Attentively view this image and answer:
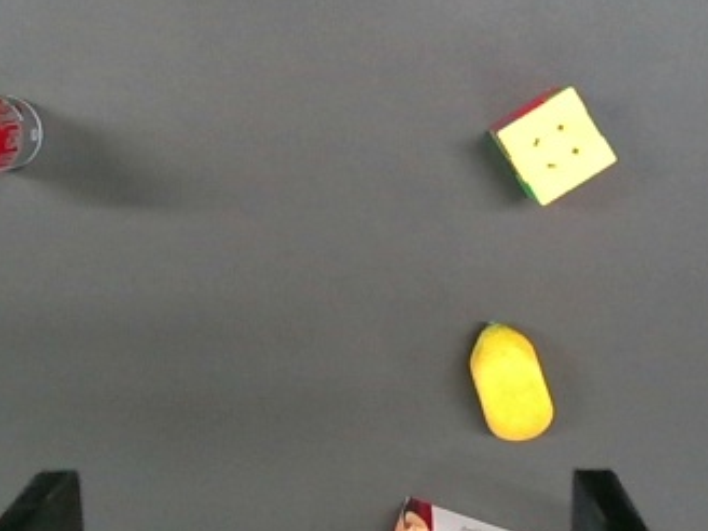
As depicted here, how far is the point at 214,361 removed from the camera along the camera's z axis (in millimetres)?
606

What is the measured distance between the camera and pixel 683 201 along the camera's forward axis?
57.3 centimetres

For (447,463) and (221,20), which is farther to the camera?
(447,463)

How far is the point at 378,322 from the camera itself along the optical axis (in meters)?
0.60

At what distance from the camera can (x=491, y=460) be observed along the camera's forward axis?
0.62 metres

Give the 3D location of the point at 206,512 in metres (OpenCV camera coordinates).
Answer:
(-0.109, 0.182, 0.631)

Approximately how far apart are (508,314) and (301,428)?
171mm

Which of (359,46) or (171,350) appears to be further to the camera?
(171,350)

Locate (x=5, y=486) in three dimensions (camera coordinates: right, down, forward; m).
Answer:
(-0.257, 0.163, 0.631)

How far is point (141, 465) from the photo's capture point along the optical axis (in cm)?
62.4

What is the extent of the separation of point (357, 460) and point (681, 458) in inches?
9.30

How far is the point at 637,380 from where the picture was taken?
60.0 centimetres

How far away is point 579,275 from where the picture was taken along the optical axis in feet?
1.92

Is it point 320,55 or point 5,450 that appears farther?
point 5,450

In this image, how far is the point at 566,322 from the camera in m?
0.59

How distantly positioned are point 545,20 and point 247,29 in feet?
0.67

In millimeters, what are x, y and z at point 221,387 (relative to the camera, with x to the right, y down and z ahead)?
(-95, 87, 610)

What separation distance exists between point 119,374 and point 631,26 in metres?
0.43

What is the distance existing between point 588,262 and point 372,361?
6.62 inches

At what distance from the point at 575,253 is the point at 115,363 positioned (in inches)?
13.28

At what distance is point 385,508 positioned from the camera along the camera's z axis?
2.053 ft
